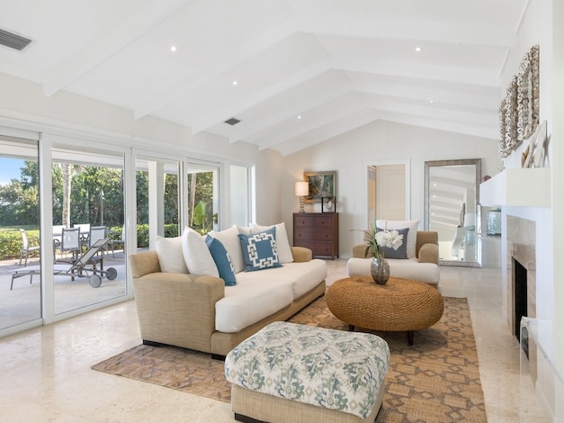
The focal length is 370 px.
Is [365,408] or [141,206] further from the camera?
[141,206]

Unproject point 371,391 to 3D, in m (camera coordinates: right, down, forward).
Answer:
(0.41, 0.83, 1.72)

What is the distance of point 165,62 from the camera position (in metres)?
3.90

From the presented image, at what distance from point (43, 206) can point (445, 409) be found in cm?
387

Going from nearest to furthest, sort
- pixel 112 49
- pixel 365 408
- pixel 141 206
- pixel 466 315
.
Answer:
pixel 365 408, pixel 112 49, pixel 466 315, pixel 141 206

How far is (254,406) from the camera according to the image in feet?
6.37

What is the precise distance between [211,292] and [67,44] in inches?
98.7

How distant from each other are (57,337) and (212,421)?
6.91 ft

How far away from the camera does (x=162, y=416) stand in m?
2.05

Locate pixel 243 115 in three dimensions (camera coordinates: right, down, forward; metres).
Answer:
(-0.62, -1.55, 5.99)

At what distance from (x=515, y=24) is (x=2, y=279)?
4.96m

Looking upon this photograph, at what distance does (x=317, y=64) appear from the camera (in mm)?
4791

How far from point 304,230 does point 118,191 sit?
4272 mm

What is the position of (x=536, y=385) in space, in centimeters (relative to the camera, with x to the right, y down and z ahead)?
(152, 104, 222)

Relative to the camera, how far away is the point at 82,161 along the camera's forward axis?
418 centimetres

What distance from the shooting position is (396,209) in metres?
8.77

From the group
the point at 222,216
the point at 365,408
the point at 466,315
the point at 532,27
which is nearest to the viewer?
the point at 365,408

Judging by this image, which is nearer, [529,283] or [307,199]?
[529,283]

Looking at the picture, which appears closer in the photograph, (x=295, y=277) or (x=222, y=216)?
(x=295, y=277)

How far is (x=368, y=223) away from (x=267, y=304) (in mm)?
5241

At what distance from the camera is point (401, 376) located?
2491 millimetres

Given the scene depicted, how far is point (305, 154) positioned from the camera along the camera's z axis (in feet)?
27.6

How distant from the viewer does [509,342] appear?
3.11 metres
